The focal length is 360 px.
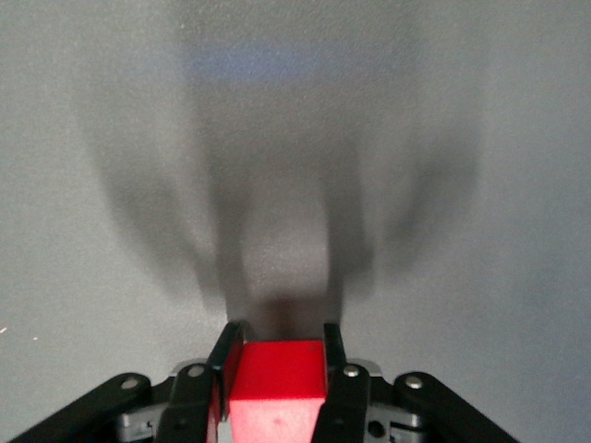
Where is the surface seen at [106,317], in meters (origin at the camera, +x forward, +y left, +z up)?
(0.151, 0.081, -0.040)

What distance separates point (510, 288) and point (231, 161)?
13.8cm

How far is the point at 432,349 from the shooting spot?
0.573 feet

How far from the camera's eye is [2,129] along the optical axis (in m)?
0.119

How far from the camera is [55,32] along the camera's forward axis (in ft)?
0.361

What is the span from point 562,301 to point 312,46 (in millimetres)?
165

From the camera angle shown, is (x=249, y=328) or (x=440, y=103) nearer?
(x=440, y=103)

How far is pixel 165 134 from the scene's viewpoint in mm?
125

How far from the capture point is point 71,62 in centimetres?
11.4

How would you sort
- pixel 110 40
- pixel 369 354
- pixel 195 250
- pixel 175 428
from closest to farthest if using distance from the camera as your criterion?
pixel 175 428
pixel 110 40
pixel 195 250
pixel 369 354

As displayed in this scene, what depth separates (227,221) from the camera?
139mm

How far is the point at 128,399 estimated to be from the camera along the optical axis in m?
0.102

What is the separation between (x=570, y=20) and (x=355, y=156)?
8.6 cm

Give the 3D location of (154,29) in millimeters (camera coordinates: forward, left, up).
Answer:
(112, 45, 61)

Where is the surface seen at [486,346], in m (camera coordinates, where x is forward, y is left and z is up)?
(0.177, -0.094, -0.062)

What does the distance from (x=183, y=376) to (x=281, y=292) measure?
5.3cm

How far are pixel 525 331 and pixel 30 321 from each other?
8.95 inches

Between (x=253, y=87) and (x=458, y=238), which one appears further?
(x=458, y=238)

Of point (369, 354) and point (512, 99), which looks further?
point (369, 354)

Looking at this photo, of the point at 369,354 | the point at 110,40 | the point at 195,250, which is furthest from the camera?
the point at 369,354

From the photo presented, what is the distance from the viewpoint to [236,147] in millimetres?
129

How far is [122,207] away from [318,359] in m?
0.095

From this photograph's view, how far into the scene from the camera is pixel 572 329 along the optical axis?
7.03 inches
